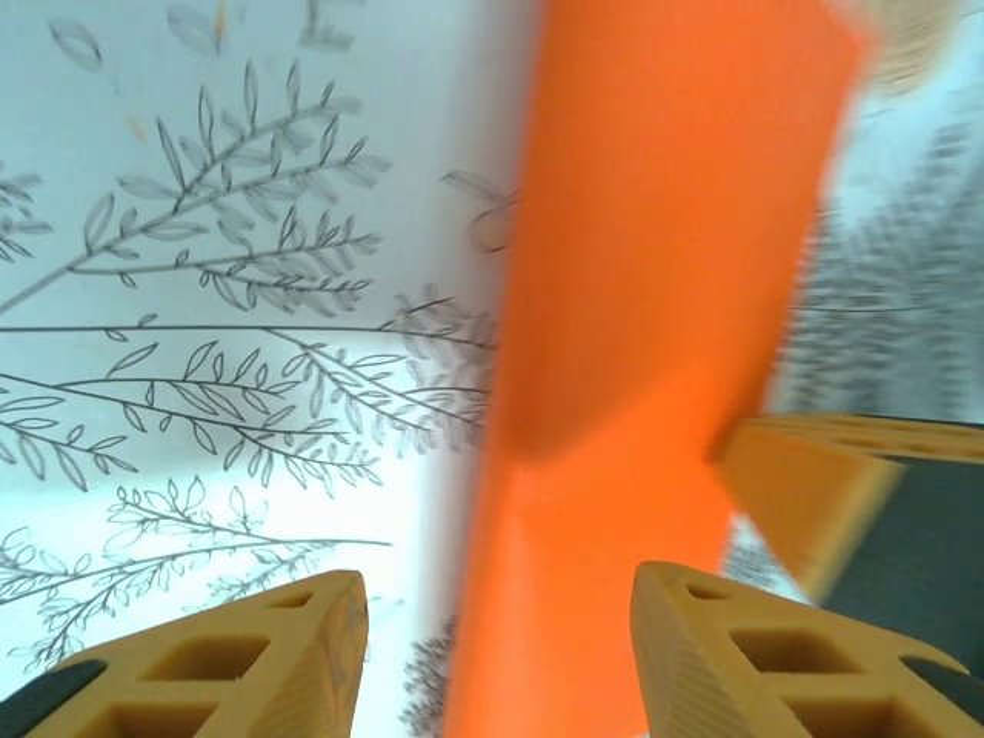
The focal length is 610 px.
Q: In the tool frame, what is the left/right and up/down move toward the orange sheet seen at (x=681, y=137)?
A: 3.8 centimetres right and 6.2 centimetres up
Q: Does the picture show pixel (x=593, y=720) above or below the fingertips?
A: Below
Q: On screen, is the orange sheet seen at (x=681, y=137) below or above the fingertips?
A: Above
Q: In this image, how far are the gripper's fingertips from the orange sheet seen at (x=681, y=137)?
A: Approx. 9.7 centimetres
